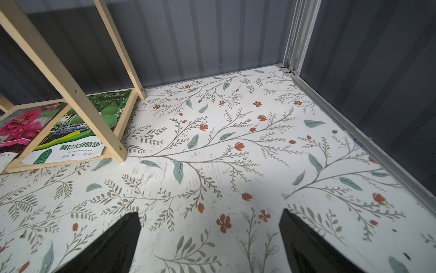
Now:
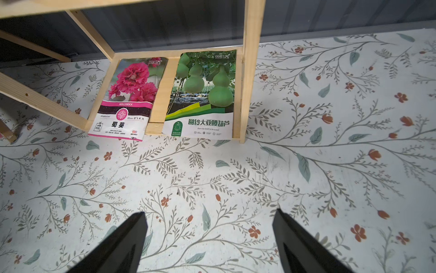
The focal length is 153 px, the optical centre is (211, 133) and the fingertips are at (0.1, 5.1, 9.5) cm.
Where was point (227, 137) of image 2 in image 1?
[98, 154]
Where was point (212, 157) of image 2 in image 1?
[85, 183]
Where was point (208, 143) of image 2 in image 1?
[85, 169]
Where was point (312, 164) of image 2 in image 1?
[186, 166]
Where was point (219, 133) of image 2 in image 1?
[90, 153]
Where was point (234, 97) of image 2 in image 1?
[118, 121]
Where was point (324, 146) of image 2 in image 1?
[199, 148]
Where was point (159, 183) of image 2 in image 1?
[3, 229]
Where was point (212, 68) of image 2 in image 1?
[104, 103]
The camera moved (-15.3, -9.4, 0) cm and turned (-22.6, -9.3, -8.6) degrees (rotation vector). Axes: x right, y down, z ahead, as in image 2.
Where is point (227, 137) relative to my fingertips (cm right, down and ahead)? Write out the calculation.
Same point in image 1: (98, 154)
Lens distortion: small
Without the rotation = (98, 154) rotated by (22.6, 9.3, 8.6) degrees = (131, 79)
Shift in x = 131 - 227 = -96 px
Pixels from centre = 131 - 211 = -80 px
Depth = (focal length * move right - pixels from centre * move ahead) / shift = (153 * (-15.3) - (-80) * 0) / (-96) = (-2340.9 - 0) / (-96) = -2340.9 / (-96) = 24.4 cm
Right of the camera = (x - centre x) * depth / focal length = (227 - 211) * 24.4 / 153 = 2.6 cm
Down from the camera = (y - centre y) * depth / focal length = (137 - 133) * 24.4 / 153 = 0.6 cm
From the fingertips = (right, down, depth) - fingertips = (2.6, 0.6, 24.4) - (0.1, 5.1, 9.5) = (2.5, -4.5, 14.9) cm
Between the fingers? no
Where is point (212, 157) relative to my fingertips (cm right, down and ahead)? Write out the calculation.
Same point in image 1: (85, 183)
Lens distortion: small
Without the rotation = (85, 183) rotated by (22.6, 9.3, 8.6) degrees = (123, 104)
Shift in x = 123 - 212 = -89 px
Pixels from centre = 123 - 211 = -88 px
Depth = (focal length * move right - pixels from centre * move ahead) / shift = (153 * (-15.3) - (-88) * 0) / (-89) = (-2340.9 - 0) / (-89) = -2340.9 / (-89) = 26.3 cm
Right of the camera ~ 0.2 cm
Down from the camera ~ 3.8 cm
From the fingertips = (right, down, depth) - fingertips = (0.2, 3.8, 26.3) - (0.1, 5.1, 9.5) = (0.1, -1.3, 16.8) cm
Between the fingers? no
